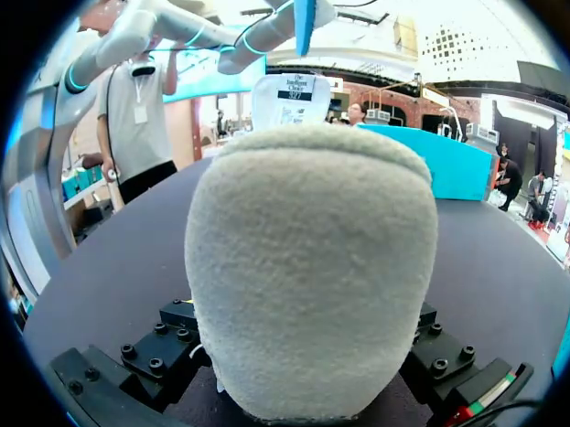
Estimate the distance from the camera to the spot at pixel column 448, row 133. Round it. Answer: 3.3 meters
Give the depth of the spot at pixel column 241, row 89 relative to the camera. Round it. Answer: 1.2 meters
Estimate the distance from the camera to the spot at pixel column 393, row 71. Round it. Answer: 4.2 meters
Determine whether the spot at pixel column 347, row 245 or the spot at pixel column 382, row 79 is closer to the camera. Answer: the spot at pixel column 347, row 245
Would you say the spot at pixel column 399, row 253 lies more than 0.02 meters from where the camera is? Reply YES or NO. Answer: YES
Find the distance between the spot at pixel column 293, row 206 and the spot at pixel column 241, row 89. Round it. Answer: 1.5 meters
